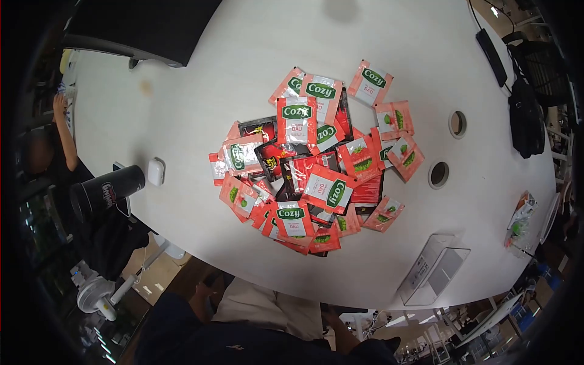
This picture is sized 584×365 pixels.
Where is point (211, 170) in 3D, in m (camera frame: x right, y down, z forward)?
(-0.174, 0.002, 0.333)

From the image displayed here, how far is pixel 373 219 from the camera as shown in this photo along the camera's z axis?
339 millimetres

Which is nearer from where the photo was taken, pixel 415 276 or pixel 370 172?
pixel 370 172

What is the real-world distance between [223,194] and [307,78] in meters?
0.261

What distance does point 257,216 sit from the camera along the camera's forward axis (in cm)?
34.0

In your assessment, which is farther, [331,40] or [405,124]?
[405,124]

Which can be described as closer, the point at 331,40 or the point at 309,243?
the point at 331,40

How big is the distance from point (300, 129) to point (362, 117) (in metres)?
0.119

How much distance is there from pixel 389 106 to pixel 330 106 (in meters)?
0.111

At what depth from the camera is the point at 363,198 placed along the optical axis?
0.334 m

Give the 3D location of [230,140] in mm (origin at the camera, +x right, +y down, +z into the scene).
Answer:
(-124, -52, 311)

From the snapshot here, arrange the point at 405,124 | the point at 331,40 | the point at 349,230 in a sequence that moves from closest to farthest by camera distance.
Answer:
the point at 331,40, the point at 405,124, the point at 349,230

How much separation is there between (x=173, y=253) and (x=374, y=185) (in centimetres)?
168.2

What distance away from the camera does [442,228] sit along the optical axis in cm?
36.0

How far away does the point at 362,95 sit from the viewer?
0.292 metres

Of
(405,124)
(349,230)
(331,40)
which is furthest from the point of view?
(349,230)

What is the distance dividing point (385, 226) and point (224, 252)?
36.7 centimetres

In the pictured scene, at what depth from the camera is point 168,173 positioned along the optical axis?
13.43 inches

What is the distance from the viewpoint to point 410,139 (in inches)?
12.04

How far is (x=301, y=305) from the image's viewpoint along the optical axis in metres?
0.490

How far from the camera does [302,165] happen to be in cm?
31.1

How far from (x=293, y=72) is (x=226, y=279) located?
980mm

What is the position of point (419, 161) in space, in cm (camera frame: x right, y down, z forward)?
(23.4, -1.4, 31.8)
